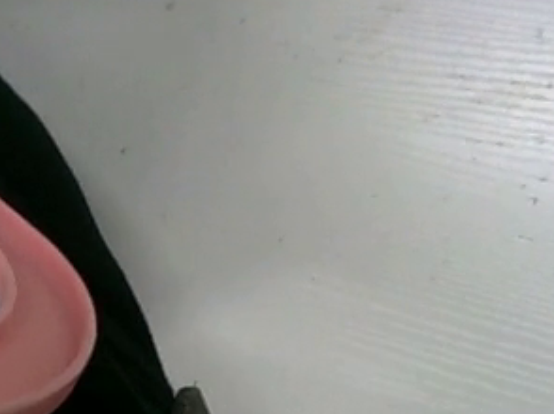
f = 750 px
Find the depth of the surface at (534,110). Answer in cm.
29.6 centimetres
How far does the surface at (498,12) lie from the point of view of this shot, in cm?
30.1 centimetres
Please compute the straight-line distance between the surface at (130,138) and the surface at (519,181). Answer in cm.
15.9 centimetres
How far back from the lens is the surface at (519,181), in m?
0.295 metres
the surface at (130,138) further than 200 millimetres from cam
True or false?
true
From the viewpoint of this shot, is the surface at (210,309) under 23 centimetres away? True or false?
false
